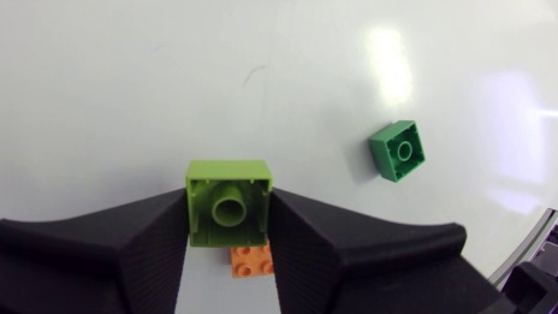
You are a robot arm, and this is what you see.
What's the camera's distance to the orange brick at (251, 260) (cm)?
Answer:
~16.2 centimetres
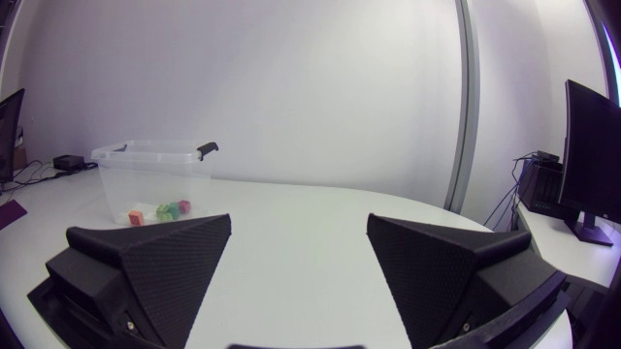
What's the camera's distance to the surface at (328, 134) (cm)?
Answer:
~78.6 centimetres
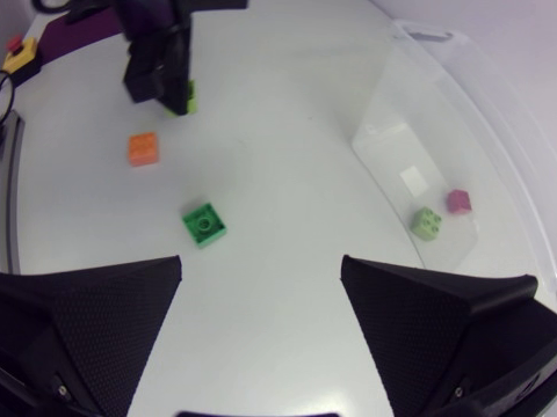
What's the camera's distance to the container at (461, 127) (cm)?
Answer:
~16.4 centimetres
